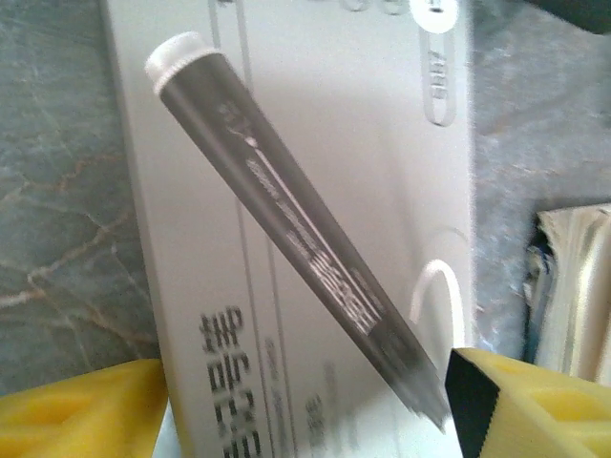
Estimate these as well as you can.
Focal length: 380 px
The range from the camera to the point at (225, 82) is 2.6 inches.
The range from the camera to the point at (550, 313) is 6.7 inches.
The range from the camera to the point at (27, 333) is 3.4 inches.
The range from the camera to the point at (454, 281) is 4.1 inches.
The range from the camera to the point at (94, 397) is 2.8 inches.
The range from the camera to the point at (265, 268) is 2.9 inches.
